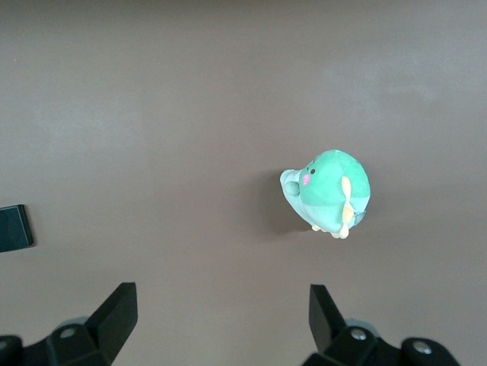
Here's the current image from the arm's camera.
Question: Distance, please: fingertips to the plush. Use centimeters.
Answer: 28.8

